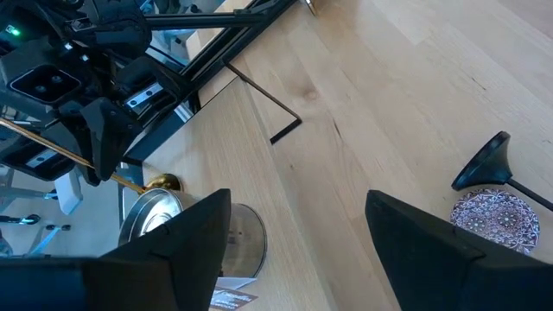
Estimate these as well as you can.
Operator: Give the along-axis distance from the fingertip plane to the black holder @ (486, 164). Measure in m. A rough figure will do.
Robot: approx. 0.13 metres
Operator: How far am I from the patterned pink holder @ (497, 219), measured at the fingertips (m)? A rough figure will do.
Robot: approx. 0.23 metres
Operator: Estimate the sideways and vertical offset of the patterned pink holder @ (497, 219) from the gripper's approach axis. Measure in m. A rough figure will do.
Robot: right by 0.19 metres and down by 0.09 metres
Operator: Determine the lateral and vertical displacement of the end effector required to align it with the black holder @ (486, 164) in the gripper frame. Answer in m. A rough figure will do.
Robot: right by 0.18 metres and down by 0.04 metres
